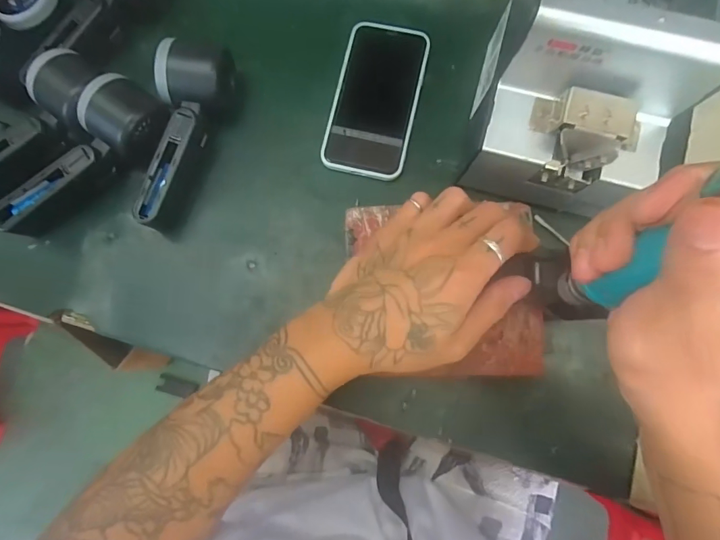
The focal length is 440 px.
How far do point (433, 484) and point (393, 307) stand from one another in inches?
12.70

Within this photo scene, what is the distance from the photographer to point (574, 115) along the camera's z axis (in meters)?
0.295

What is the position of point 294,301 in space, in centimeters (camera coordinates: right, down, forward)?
(-5.7, 2.7, 37.6)

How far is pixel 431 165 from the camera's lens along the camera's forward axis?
15.61 inches

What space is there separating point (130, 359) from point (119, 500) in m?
0.647

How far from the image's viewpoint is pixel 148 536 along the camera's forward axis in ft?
0.865

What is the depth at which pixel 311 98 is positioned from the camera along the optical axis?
0.392 meters

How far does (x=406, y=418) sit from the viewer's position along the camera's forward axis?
14.32 inches

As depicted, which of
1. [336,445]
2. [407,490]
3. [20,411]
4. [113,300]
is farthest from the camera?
[20,411]

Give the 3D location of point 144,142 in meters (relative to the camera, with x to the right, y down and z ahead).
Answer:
(-0.181, -0.107, 0.351)

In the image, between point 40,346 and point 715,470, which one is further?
point 40,346

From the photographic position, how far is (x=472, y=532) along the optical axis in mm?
479

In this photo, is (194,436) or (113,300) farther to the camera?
(113,300)

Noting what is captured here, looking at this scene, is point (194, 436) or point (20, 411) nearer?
point (194, 436)

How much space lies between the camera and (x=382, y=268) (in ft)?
0.969

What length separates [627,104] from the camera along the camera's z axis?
295 millimetres

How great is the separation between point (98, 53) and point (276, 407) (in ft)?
1.169

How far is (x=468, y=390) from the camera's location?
0.373 metres

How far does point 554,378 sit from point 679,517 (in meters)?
0.127

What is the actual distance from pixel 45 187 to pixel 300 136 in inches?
8.76

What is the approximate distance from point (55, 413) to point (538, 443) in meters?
1.245

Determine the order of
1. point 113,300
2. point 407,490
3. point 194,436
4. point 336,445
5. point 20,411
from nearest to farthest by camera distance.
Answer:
point 194,436, point 113,300, point 407,490, point 336,445, point 20,411

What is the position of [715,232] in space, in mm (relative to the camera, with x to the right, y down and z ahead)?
(123, -13, 161)
